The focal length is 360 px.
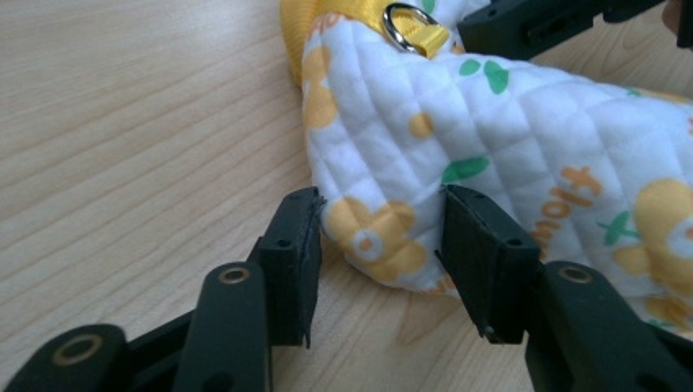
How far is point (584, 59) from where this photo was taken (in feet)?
0.752

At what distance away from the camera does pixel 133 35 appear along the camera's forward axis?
0.153 meters

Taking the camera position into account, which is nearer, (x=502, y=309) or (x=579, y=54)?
(x=502, y=309)

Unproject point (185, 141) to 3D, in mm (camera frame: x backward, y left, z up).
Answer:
(-133, 61, 21)

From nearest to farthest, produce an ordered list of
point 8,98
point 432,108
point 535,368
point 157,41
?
point 535,368 → point 432,108 → point 8,98 → point 157,41

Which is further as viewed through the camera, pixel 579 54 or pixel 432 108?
pixel 579 54

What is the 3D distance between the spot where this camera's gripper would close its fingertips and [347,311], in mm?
31

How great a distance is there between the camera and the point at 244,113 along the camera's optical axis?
146 millimetres

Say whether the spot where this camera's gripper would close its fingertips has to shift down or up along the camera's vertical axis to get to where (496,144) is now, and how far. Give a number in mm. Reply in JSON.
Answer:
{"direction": "up", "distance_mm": 20}

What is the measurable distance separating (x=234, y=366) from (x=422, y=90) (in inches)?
2.93

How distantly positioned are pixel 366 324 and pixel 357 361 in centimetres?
1.2

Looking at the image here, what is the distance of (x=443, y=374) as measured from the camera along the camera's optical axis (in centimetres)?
11.2

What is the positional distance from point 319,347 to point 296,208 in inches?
1.93

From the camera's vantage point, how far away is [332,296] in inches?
4.58

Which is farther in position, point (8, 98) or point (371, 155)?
point (8, 98)

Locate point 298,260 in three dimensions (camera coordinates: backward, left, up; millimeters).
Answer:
(-70, 10, -13)

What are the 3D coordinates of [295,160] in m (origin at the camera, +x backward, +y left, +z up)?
(-0.140, 0.020, 0.014)

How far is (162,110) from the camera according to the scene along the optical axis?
0.138 m

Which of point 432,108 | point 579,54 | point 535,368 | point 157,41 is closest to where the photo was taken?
point 535,368

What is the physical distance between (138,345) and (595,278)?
0.082 meters

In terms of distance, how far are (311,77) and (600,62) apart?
0.231m

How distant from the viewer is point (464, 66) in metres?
0.091

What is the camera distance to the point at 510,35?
0.120 m

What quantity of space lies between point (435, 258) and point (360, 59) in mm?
58

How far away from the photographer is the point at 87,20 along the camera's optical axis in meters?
0.152

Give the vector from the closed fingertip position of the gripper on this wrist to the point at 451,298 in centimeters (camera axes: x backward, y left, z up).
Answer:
(-1.2, -2.8, -2.9)

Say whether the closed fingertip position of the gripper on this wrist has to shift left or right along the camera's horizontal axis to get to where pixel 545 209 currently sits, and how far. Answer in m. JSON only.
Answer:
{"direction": "right", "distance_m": 0.040}
